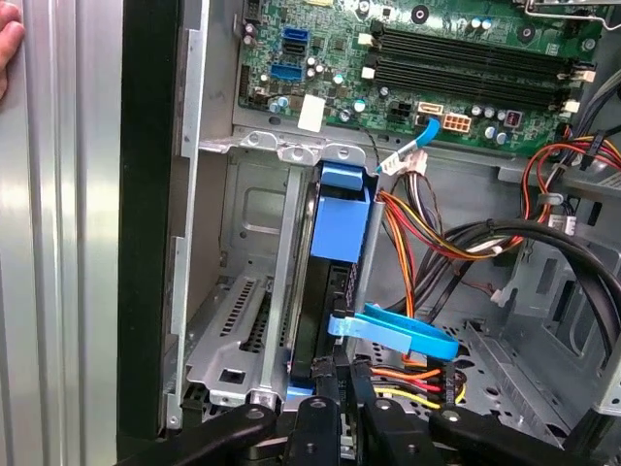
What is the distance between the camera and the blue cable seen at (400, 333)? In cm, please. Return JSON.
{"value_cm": 16.3}

